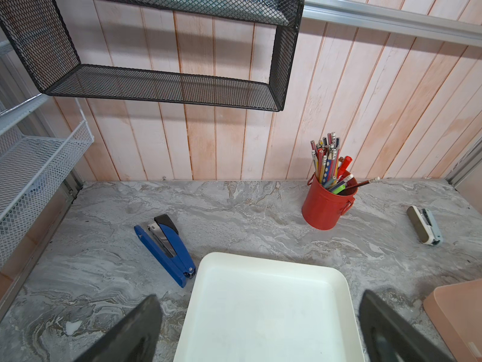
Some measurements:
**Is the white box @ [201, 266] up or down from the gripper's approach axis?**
Down.

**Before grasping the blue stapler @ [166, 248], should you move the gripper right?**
No.

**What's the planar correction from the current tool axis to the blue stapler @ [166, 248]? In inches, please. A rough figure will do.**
Left by 7 in / down by 7 in.

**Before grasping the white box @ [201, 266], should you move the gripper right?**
No.

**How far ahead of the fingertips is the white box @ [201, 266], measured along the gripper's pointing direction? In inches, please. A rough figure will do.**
8 in.

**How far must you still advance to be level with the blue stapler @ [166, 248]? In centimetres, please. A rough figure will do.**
23 cm.

